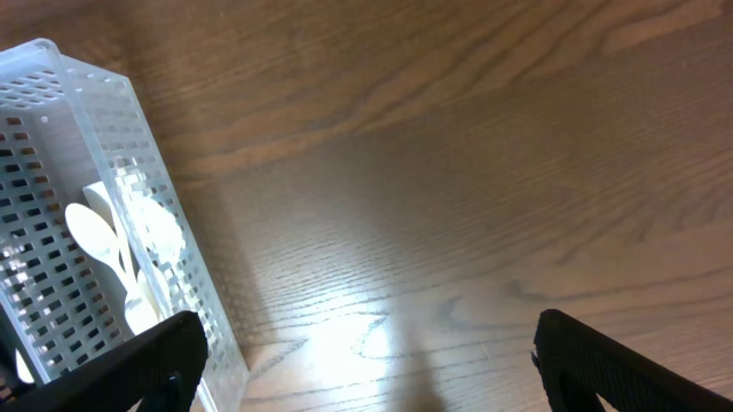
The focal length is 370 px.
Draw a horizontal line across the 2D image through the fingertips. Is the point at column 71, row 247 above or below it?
above
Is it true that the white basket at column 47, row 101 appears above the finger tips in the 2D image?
yes
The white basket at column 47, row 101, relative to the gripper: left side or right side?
left
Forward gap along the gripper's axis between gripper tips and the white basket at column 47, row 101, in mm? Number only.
264
